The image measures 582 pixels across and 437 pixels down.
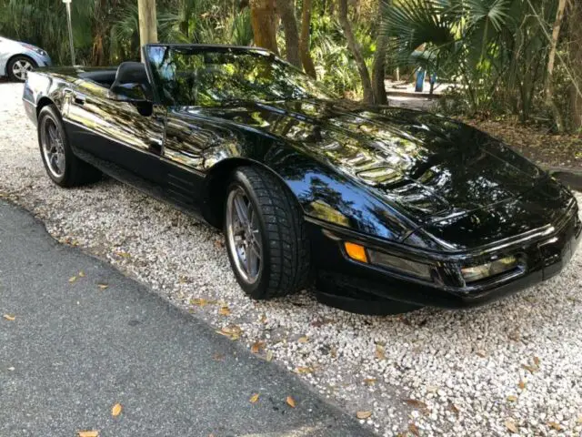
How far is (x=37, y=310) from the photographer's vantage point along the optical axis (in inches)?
115

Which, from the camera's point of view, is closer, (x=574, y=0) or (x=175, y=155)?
(x=175, y=155)

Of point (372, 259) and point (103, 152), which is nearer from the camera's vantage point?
point (372, 259)

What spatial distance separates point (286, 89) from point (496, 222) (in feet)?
7.02

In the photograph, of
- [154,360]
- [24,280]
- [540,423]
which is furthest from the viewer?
[24,280]

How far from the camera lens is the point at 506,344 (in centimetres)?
262

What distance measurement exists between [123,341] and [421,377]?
4.83 ft

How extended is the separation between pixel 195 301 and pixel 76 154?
226 centimetres

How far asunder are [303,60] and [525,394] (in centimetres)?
934

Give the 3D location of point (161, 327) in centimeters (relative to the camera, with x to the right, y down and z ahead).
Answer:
(-69, 58, 278)

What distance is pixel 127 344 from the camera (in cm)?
261

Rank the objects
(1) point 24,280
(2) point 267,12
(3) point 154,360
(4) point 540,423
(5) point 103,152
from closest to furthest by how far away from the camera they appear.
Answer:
(4) point 540,423, (3) point 154,360, (1) point 24,280, (5) point 103,152, (2) point 267,12

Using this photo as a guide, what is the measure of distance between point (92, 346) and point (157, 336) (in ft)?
1.04

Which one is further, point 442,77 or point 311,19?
point 311,19

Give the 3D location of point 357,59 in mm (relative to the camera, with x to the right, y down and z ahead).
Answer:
(1068, -2535, 8320)

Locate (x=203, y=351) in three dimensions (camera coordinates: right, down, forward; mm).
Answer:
(-432, 656, 2564)

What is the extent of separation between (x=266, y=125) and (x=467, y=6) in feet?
13.1

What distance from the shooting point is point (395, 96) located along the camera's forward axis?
37.1 feet

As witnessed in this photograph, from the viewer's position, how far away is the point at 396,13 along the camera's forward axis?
6.41 metres

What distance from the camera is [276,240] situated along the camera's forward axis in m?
2.65

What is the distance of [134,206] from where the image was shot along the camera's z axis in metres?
4.57

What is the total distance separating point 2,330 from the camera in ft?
8.92

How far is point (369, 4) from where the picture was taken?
14414 millimetres
